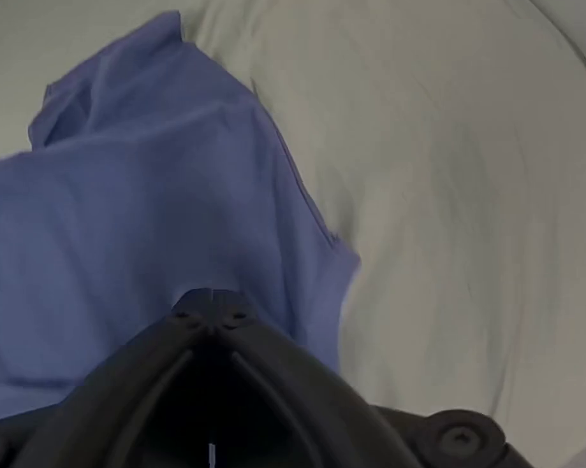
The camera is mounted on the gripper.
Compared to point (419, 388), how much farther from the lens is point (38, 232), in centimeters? 3.7
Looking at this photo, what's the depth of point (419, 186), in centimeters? 22.9
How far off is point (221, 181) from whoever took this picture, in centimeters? 23.3
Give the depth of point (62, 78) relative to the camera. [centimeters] 30.3
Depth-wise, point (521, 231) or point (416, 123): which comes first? point (521, 231)
